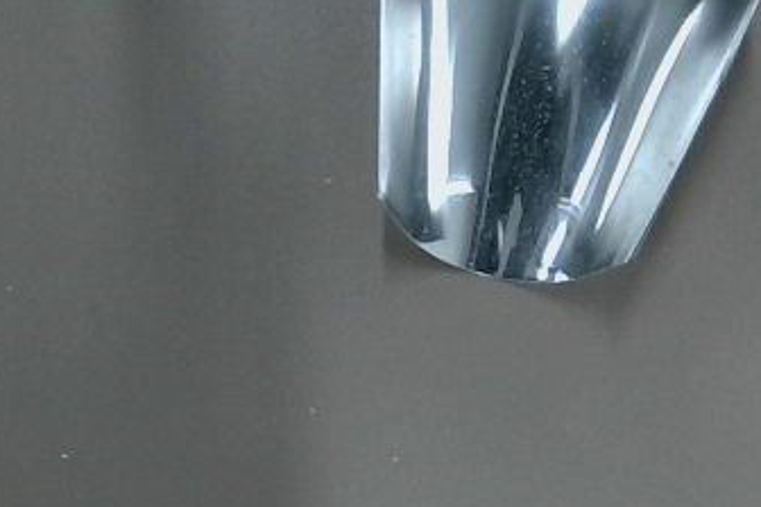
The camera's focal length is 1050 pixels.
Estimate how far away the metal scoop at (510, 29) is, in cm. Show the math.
Physical size ≈ 9.1 cm
Edges: (379, 29), (748, 29)
Apparent size = 748 - 379 = 369 px
Distance = focal length × physical size / apparent size = 1050 × 9.1 / 369 = 25.9 cm
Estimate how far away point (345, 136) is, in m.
0.28
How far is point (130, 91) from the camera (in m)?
0.28
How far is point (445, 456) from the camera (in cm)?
28.7
